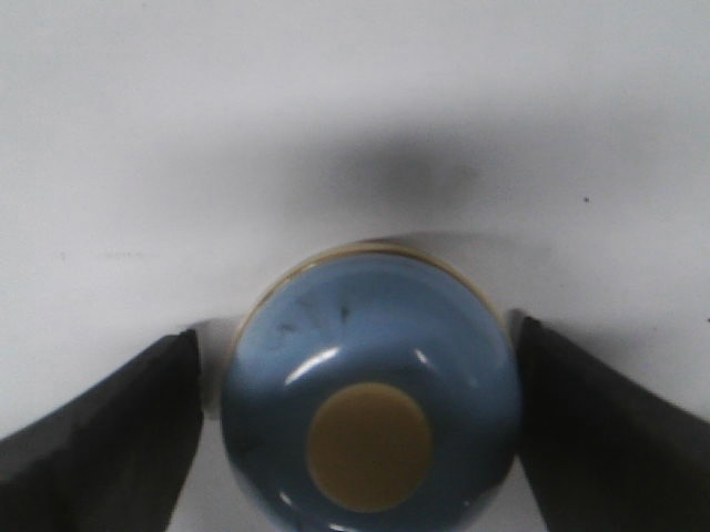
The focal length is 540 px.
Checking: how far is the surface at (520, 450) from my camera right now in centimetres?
10.7 cm
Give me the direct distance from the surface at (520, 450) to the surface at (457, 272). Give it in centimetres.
4.2 cm
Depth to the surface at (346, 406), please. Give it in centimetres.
8.8 cm
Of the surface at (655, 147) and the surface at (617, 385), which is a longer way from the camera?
the surface at (655, 147)
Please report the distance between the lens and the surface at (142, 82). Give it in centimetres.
13.5 cm
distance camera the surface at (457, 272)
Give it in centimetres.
13.2 cm
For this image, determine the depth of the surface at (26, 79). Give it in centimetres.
13.6 cm
